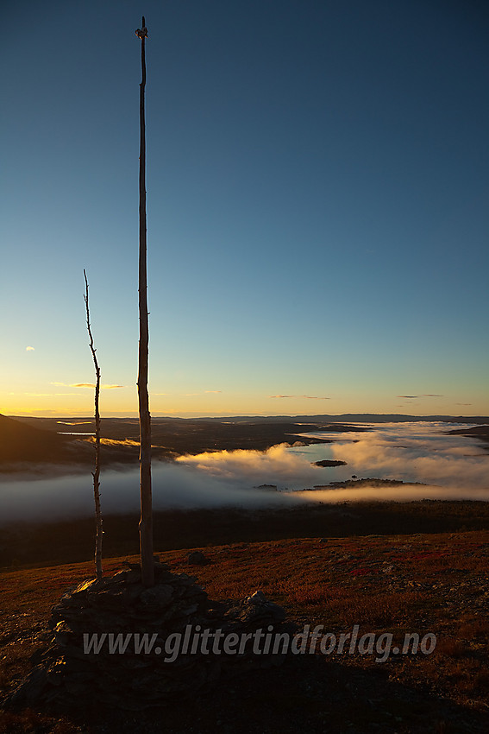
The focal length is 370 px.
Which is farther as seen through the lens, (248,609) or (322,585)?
(322,585)

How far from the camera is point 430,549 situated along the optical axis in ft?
113

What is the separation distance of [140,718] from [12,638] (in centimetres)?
1209

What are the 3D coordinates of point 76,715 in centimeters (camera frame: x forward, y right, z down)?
(1016, -463, 959)

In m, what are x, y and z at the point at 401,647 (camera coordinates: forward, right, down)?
(13.23, 5.64, 10.05)

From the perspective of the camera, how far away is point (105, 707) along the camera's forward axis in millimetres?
10391

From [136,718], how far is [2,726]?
346cm

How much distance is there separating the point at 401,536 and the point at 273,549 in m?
19.6

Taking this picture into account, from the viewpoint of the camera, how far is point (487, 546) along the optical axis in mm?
32938

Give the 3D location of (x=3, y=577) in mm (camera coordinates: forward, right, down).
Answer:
(42188, -27641, 24038)

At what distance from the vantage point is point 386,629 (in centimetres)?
1488

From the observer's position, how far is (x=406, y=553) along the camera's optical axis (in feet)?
108

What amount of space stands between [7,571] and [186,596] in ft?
161

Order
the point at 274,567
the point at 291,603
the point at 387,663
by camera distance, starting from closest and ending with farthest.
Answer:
the point at 387,663 < the point at 291,603 < the point at 274,567

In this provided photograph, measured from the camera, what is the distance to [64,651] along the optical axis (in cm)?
1112

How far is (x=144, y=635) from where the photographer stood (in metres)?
11.0

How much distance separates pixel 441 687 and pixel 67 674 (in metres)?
10.9

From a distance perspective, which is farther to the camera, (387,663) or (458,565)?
(458,565)

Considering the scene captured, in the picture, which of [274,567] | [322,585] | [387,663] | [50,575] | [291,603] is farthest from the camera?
[50,575]

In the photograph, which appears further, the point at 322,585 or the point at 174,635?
the point at 322,585

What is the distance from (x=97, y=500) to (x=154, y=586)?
7.02 metres

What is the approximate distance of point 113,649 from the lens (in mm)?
11031

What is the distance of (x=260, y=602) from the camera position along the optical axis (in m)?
13.4
